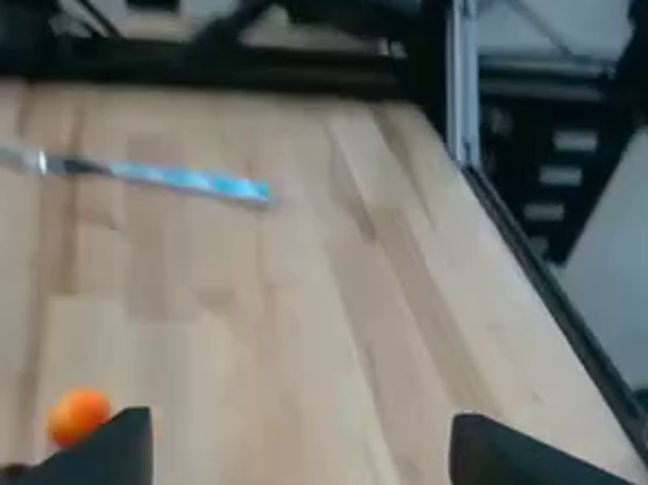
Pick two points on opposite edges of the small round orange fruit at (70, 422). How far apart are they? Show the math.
Actual span ≈ 3.2 cm
Endpoints: (52, 441), (102, 391)
Span in pixels = √((102 − 52)² + (441 − 391)²) = 71 px
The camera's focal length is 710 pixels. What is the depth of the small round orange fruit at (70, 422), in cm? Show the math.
Depth = focal length × actual span ÷ span in pixels = 710 × 3.2 ÷ 71 = 32.0 cm
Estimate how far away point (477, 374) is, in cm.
40.9
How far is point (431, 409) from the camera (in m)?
0.39
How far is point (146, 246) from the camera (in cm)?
46.3
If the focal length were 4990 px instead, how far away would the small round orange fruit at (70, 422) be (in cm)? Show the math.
Depth = focal length × actual span ÷ span in pixels = 4990 × 3.2 ÷ 71 = 224.9 cm
